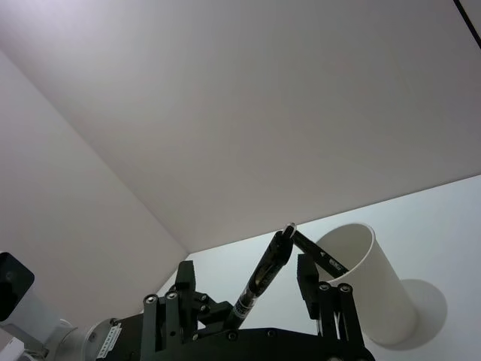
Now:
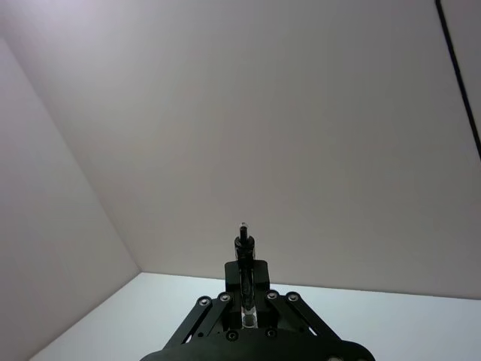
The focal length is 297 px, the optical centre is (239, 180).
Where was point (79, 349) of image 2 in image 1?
hidden
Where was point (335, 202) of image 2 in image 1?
[354, 118]
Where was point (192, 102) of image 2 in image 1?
[203, 67]
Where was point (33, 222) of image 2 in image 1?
[87, 219]
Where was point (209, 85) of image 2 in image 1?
[216, 45]
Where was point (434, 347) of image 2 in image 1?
[469, 213]
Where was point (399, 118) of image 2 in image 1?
[394, 17]
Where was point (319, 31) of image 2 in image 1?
out of view
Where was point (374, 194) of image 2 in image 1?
[387, 98]
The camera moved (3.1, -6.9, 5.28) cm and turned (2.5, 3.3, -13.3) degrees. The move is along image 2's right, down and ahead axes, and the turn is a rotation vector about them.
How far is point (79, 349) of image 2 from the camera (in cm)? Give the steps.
Same point in image 1: hidden, so can't triangulate
Depth ≈ 69.2 cm
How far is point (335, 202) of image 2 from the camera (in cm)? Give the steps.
Same point in image 1: (354, 118)
Lens distortion: small
With the camera's turn undone = (354, 118) rotated by (-2.5, -3.3, 13.3) degrees = (344, 158)
Parallax in y = 158 - 202 = -44 px
Pixels from centre = 158 - 180 = -22 px
Depth = (focal length * move down - pixels from centre * move ahead) / parallax = (297 * (-6.9) - (-22) * 5.28) / (-44) = (-2049.3 - (-116.16)) / (-44) = -1933.14 / (-44) = 43.9 cm
